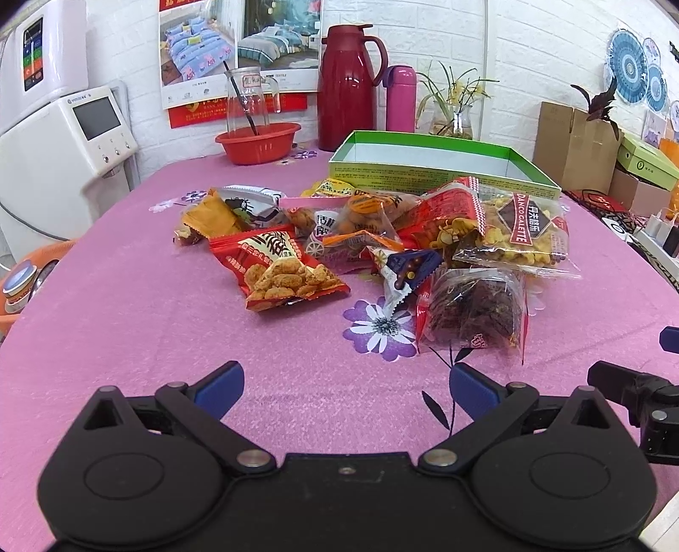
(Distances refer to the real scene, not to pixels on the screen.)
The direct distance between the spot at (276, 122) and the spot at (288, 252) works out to 57.1 cm.
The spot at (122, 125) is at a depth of 57.4 cm.
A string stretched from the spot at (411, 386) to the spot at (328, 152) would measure 59.3 cm.
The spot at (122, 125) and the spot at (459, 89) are 80.4 cm apart.
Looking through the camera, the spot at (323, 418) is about 17.4 cm away.
